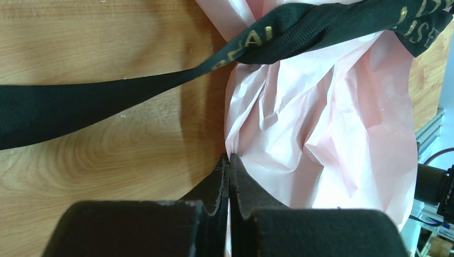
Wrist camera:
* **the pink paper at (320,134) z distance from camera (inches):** 6.3
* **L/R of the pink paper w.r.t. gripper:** right
